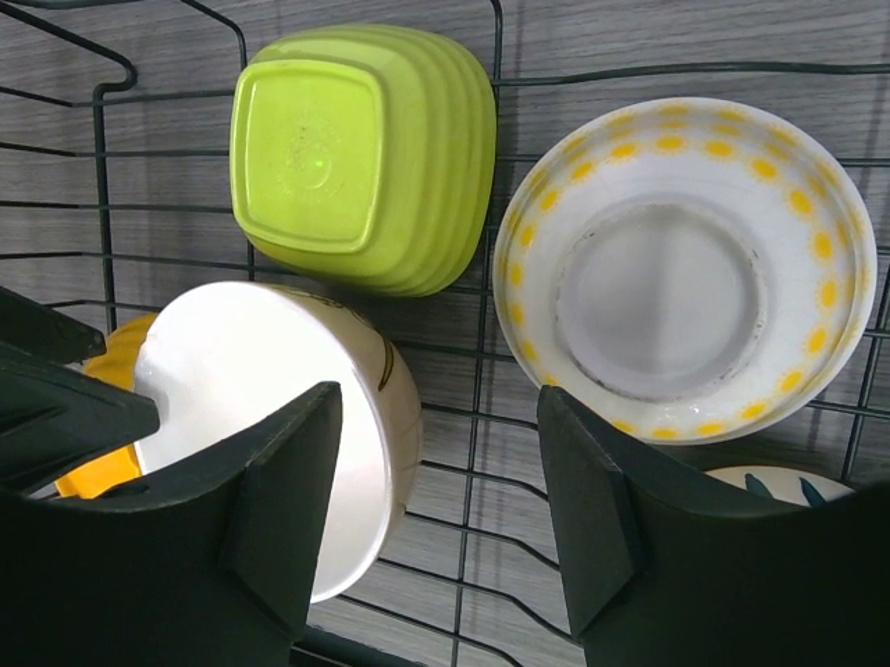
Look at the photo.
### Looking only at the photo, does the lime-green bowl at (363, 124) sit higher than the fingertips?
Yes.

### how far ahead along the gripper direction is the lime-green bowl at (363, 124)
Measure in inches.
Around 3 inches to go.

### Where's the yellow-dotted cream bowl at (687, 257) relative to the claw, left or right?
I'd say right.

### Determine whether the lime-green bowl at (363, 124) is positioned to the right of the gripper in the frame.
no

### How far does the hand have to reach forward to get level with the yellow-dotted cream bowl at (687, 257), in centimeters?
2 centimeters from the fingertips.

